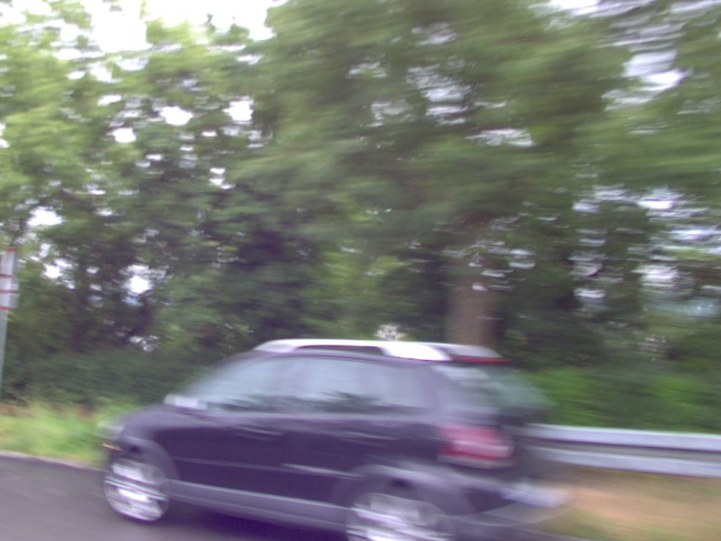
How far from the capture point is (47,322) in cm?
1765

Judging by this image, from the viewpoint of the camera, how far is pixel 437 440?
494 centimetres

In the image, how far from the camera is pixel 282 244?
15315 mm

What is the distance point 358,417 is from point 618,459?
242 cm

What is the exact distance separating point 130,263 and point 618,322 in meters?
9.03

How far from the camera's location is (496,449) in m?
5.05

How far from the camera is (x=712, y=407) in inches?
389

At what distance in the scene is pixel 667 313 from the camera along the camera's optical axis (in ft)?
41.1

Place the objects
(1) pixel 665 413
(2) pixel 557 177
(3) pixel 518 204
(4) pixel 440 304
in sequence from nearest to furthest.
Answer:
1. (3) pixel 518 204
2. (2) pixel 557 177
3. (1) pixel 665 413
4. (4) pixel 440 304

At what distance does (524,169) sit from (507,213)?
0.55 m

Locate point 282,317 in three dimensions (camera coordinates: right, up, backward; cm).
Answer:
(-137, -78, -1348)

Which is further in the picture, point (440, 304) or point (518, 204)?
point (440, 304)

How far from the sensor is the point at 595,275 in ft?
47.3

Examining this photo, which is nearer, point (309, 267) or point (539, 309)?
point (539, 309)

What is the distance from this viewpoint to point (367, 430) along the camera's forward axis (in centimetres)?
524

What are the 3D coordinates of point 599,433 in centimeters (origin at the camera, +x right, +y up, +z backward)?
(185, -127, -661)

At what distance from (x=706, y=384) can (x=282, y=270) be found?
660 centimetres

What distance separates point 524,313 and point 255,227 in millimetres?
4797

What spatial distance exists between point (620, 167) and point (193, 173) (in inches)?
258

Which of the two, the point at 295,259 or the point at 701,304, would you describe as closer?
the point at 701,304

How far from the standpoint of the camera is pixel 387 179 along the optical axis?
8109 mm

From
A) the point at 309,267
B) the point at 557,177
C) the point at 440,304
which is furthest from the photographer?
the point at 309,267

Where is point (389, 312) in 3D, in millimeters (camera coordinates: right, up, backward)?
(397, -610, -11931)
